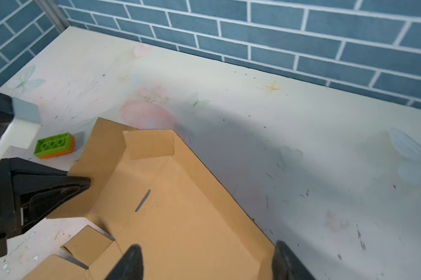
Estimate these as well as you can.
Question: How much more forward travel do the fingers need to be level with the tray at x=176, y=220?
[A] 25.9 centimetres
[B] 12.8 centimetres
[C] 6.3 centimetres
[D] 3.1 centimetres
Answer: B

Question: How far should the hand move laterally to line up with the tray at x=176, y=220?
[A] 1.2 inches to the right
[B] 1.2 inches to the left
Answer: B

